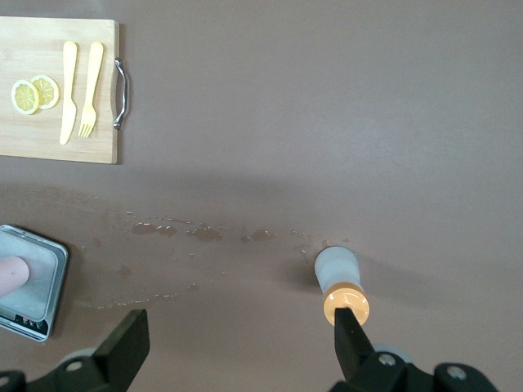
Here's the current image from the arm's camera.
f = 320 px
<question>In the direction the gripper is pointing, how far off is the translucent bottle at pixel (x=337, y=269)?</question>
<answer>26.9 cm</answer>
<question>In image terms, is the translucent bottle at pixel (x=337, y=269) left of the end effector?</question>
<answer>No</answer>
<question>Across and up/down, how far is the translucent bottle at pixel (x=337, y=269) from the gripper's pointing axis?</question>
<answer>Right: 11.6 cm; down: 7.2 cm</answer>
